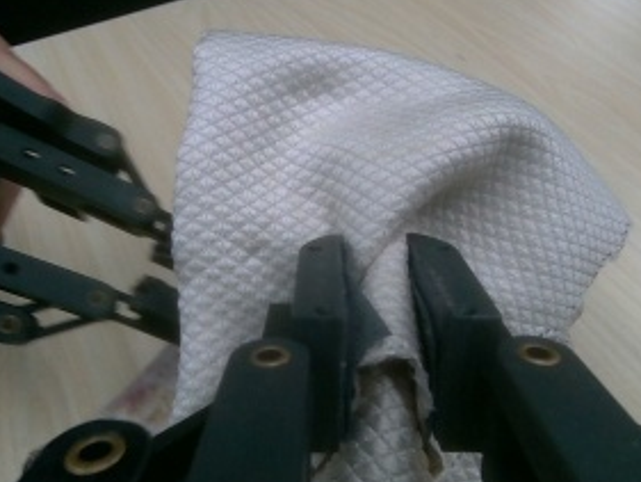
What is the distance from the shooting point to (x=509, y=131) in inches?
4.01

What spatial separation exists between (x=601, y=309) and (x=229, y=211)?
21.2 centimetres

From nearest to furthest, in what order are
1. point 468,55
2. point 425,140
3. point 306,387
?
point 306,387
point 425,140
point 468,55

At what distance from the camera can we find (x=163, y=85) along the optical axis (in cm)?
34.8

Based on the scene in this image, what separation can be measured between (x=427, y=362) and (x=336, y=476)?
23mm

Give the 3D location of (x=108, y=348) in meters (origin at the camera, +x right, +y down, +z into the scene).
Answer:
(-0.099, 0.050, 0.231)

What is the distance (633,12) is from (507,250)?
1.347 feet

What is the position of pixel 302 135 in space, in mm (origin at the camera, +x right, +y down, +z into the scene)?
(-4, -23, 108)

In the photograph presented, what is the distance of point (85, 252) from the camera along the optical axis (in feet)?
0.869

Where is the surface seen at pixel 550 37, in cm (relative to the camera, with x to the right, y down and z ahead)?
(17.9, -15.8, 38.1)

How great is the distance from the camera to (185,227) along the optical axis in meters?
0.100

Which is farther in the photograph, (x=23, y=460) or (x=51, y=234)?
(x=51, y=234)

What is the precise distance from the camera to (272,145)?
10.7cm

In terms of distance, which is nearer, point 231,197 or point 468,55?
point 231,197

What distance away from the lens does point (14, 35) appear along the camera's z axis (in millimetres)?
442

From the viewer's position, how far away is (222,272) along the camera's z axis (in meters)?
0.098

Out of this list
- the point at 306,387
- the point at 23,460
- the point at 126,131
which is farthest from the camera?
the point at 126,131

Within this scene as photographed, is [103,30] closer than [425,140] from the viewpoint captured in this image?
No

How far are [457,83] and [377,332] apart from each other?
0.230 ft

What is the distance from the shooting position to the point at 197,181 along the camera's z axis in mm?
100

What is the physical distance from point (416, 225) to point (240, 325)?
4.0 centimetres

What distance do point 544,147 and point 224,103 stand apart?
0.071 metres

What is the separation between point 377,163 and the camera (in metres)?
0.094
